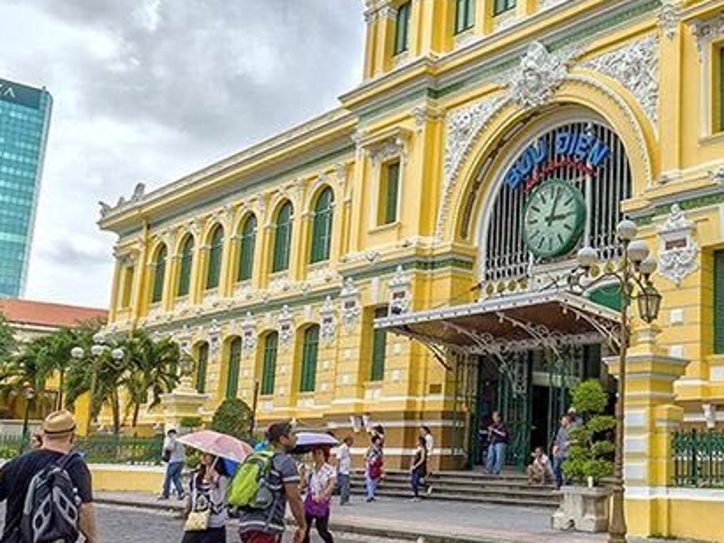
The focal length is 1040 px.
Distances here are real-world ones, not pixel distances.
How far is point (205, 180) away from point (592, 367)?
72.6 ft

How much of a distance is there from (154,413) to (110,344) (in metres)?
6.26

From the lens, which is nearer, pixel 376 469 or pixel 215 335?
pixel 376 469

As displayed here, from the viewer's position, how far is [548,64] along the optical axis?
940 inches

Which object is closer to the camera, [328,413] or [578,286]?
[578,286]

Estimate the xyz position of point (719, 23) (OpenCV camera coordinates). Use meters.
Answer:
(7.04, -4.87, 19.67)

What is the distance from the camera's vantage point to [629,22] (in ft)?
72.7

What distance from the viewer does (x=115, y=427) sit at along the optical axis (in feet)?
108

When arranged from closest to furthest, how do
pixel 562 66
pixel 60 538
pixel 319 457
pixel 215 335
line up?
1. pixel 60 538
2. pixel 319 457
3. pixel 562 66
4. pixel 215 335

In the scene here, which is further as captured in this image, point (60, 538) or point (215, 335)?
point (215, 335)

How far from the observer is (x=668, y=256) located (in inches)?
771

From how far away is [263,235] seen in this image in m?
37.9

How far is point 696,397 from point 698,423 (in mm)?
471

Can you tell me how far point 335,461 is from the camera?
22404 mm

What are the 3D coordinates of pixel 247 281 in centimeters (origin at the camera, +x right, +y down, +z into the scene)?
(-407, 31, 3849)

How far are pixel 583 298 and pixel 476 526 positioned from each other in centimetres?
520

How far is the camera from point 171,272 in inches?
1714

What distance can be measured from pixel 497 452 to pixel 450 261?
5.21 meters

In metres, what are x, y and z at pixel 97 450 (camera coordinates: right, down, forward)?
(-6.82, 4.62, 28.74)

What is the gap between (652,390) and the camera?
50.0ft

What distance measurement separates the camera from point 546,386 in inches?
960

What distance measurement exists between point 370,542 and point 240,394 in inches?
840

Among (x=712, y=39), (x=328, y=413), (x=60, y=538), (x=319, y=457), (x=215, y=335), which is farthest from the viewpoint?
(x=215, y=335)
